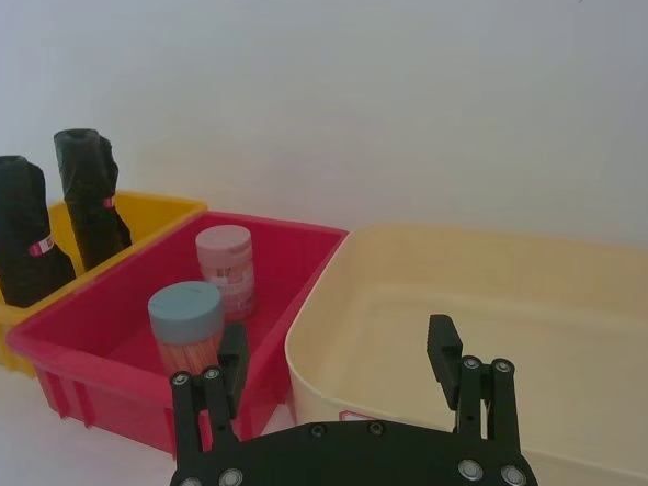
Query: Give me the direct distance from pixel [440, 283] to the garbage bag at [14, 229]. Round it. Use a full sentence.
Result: Measured in 3D, the distance from pixel [440, 283] to the garbage bag at [14, 229] is 15 in.
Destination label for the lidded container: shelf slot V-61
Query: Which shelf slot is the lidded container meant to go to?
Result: V-61
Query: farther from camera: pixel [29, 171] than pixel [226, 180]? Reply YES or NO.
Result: NO
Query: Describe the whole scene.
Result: Three plastic bins, yellow, red and cream, stand side by side in front of a plain pale wall. The yellow bin holds two black rolls, the red one holds two lidded containers, and no items can be seen in the cream one. The two black fingers of a gripper reach in from the bottom of the view.
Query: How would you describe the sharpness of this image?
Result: Slightly soft and grainy
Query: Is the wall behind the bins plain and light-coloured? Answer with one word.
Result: Yes
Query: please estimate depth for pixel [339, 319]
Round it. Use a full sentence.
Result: The camera is separated from pixel [339, 319] by 15 in.
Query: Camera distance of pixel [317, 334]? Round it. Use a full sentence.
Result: Seen from the camera, pixel [317, 334] lies at a depth of 13 in.
